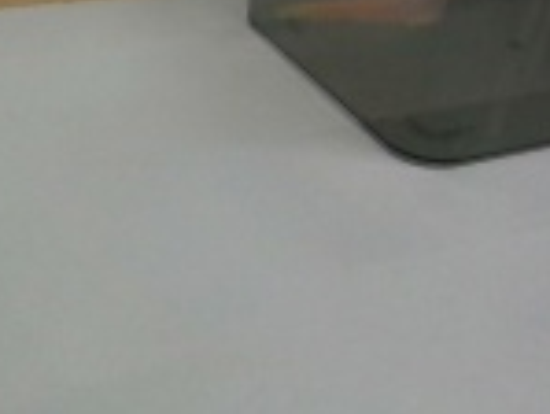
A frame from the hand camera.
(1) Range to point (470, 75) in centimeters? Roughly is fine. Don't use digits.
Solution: twenty-nine centimetres
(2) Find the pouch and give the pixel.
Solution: can't see any pouch
